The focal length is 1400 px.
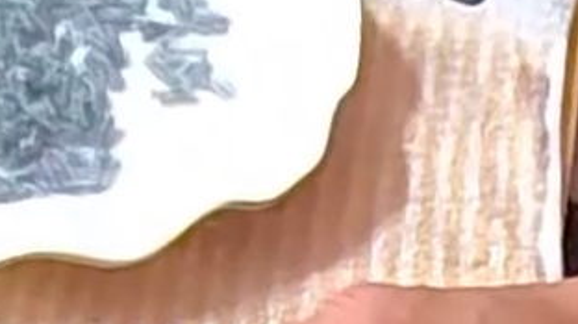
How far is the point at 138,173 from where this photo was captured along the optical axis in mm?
406

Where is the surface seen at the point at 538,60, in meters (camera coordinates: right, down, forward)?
(0.081, -0.033, 0.451)

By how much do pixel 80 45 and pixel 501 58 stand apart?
0.14m

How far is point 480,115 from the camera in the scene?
1.426 ft

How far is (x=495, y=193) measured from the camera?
41.5 cm

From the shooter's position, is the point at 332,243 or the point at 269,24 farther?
the point at 269,24

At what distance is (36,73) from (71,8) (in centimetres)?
3.6

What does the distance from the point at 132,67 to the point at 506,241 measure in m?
0.13

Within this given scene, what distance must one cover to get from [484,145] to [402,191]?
3.4 cm

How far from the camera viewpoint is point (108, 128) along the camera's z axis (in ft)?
1.38

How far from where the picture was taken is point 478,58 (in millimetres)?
448

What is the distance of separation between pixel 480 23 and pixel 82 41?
0.429 feet

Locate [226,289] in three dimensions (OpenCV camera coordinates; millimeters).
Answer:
(-17, 35, 385)

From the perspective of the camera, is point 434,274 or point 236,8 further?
point 236,8

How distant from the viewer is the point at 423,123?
1.411 ft

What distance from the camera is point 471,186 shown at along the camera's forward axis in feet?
1.37

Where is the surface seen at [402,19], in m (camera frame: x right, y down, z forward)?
(0.038, -0.047, 0.460)

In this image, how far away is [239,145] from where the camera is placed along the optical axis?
40.6 centimetres

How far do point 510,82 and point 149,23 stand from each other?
0.12 meters

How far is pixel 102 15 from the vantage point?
455 millimetres

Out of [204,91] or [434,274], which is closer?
[434,274]
